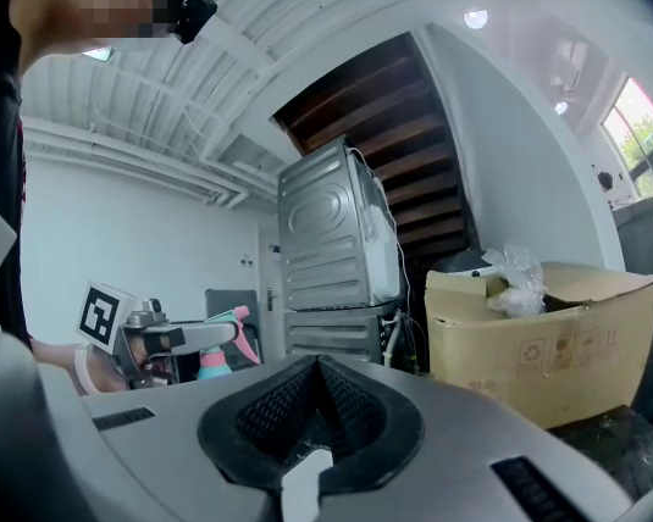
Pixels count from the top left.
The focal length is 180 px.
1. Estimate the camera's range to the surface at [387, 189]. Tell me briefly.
5.9 feet from the camera.
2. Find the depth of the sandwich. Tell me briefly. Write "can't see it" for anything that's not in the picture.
can't see it
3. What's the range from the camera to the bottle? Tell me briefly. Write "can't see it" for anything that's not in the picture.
Around 0.7 feet.
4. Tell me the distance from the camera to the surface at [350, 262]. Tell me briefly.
Maybe 2.4 feet.
